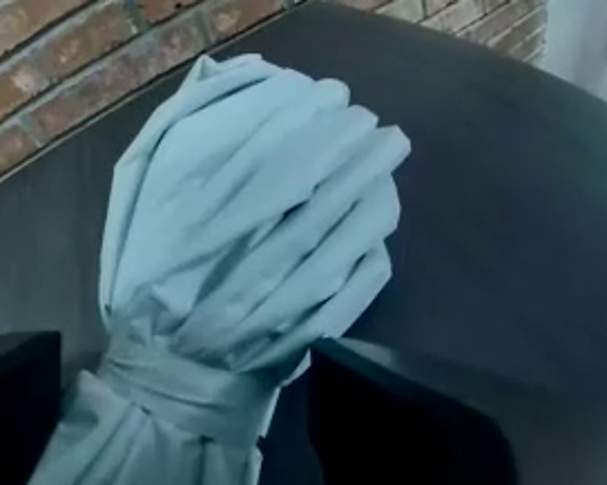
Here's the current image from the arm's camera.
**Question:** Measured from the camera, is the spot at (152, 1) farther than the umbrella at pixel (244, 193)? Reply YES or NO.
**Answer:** YES

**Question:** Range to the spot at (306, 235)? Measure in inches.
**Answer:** 4.1 inches

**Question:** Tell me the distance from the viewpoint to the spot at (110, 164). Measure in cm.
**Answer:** 26.8 centimeters

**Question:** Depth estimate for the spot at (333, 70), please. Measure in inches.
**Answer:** 11.0 inches

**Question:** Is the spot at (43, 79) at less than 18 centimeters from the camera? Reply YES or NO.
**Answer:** NO

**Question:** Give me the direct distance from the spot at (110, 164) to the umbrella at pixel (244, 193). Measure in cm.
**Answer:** 24.0 centimeters

